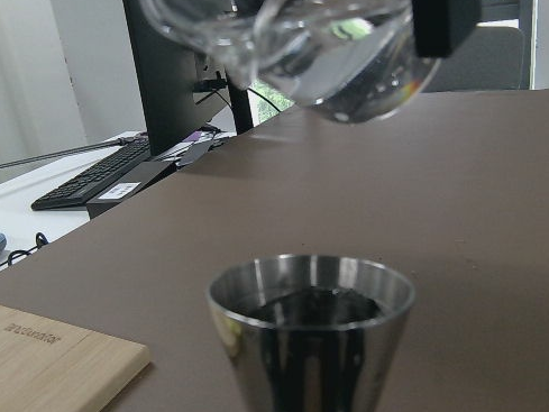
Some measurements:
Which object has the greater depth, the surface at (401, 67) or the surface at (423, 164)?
surface at (423, 164)
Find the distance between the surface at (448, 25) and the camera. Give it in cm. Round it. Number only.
9
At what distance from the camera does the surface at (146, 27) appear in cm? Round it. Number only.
88
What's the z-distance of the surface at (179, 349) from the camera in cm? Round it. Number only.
46
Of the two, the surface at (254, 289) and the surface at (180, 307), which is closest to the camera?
surface at (254, 289)
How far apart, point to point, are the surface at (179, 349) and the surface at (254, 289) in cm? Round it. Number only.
34
